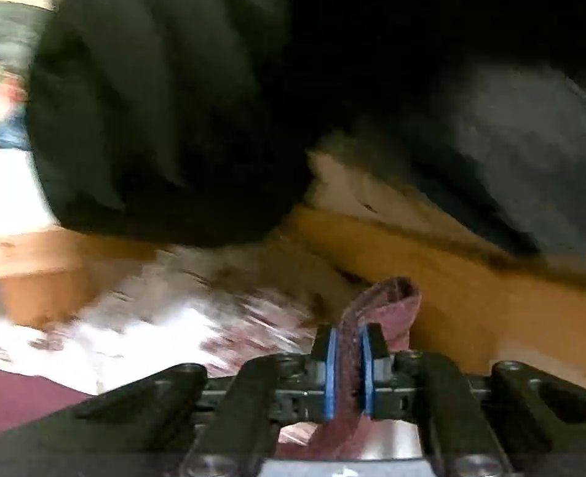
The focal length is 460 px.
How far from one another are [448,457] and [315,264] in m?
0.39

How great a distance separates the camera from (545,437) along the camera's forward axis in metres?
0.06

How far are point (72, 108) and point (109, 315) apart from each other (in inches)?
9.09

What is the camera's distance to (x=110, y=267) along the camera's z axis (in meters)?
0.51

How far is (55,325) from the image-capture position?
453mm

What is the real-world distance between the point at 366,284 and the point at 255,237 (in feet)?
0.48

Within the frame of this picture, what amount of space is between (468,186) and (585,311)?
0.12 meters

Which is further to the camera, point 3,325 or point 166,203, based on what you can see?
point 3,325

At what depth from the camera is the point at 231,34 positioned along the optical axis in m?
0.24

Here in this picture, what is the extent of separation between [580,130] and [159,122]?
23.3cm

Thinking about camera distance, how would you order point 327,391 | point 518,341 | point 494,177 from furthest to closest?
point 518,341, point 494,177, point 327,391

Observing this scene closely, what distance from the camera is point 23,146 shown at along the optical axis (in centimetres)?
49.2

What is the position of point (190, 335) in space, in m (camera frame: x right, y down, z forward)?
(-0.087, 0.081, 0.372)

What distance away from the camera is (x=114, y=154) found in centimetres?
27.1

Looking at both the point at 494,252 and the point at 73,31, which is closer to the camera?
the point at 73,31

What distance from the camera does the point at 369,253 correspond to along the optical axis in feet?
1.46

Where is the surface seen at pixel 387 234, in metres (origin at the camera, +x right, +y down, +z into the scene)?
(0.088, -0.003, 0.421)

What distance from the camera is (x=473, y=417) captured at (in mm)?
69

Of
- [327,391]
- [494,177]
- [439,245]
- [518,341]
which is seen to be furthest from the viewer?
[439,245]

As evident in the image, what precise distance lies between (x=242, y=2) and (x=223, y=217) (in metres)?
0.14

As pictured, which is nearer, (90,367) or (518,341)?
(518,341)

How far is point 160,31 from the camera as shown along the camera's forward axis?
241mm

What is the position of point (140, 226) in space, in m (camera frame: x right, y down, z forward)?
(-0.108, -0.008, 0.311)
